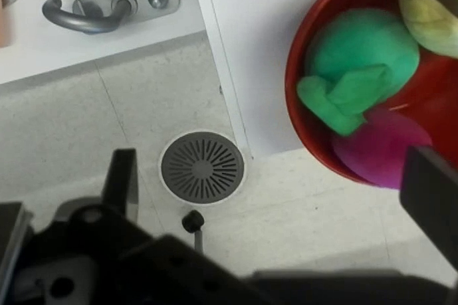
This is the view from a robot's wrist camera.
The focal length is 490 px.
Looking from the camera, where would a wedge on the floor drain stop it from drifting sideways into the green toy at (363, 50), left or right?
A. left
B. right
B
If your eyes travel up the frame, which of the floor drain or the grey faucet is the final one they meet?
A. the floor drain
B. the grey faucet
B
Pulled directly away from the camera, would the yellow-and-brown striped toy at (455, 0) lead the way ahead of the floor drain?
A. yes
B. no
B
Which way, left or right, should you tell someone standing in front of the camera and facing it to turn so the green toy at (363, 50) is straight ahead?
A. left
B. right
A
Say someone nudges the yellow-and-brown striped toy at (455, 0) straight away from the middle of the picture. Would it slide left or right?
A. left
B. right
B
A person facing the same way as the camera: which side of the floor drain is the yellow-and-brown striped toy at (455, 0) on for them, right or left?
A. right
B. left
A
